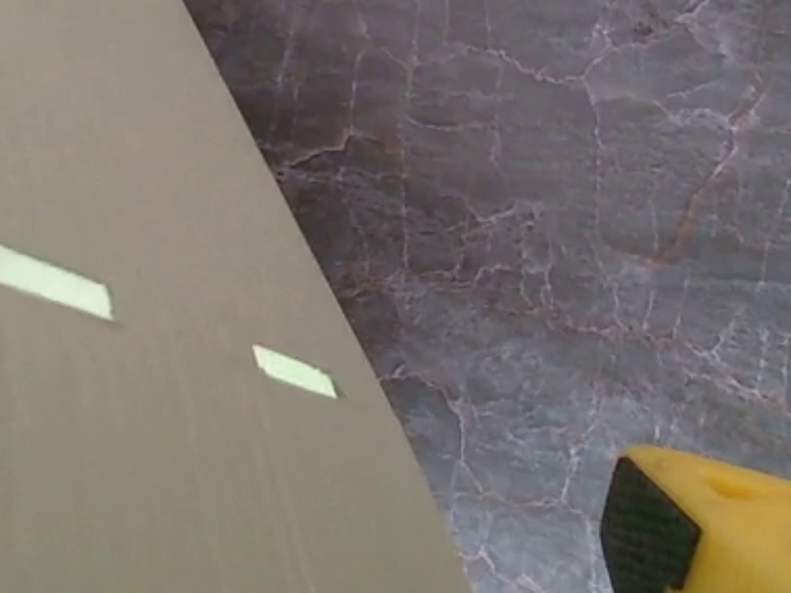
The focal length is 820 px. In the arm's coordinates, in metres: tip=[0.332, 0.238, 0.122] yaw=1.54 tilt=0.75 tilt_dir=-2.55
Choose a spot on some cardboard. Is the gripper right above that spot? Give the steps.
Cardboard: pixel (36, 330)
Spot straight below the gripper: (505, 385)
Offset right in the image ≈ -0.007 m
Offset up in the image ≈ 0.019 m
Image right, in the arm's axes = (cos(yaw), sin(yaw)) = (cos(1.54), sin(1.54)) = (0.031, 1.000)
Image up, in the arm's axes = (-sin(yaw), cos(yaw)) = (-1.000, 0.031)
Move = offset right × image right + offset up × image up = -0.007 × (0.031, 1.000) + 0.019 × (-1.000, 0.031) = (-0.019, -0.006) m
Goal = tip + move = (0.332, 0.238) + (-0.019, -0.006) = (0.313, 0.232) m
Length of the move = √((-0.019)² + (-0.006)²) = 0.01992 m
Lined up (within 0.02 m)? 0.01992 < 0.02, so yes
